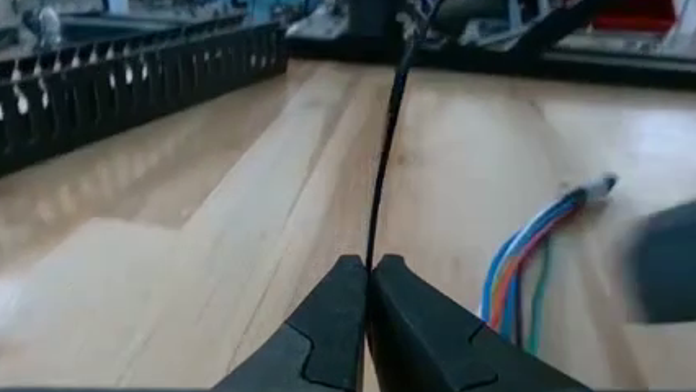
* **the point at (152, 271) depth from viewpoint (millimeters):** 203
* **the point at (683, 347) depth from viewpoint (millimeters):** 187
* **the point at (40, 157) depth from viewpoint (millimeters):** 279
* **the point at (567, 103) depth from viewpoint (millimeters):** 433
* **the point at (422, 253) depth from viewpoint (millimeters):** 227
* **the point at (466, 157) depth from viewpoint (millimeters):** 322
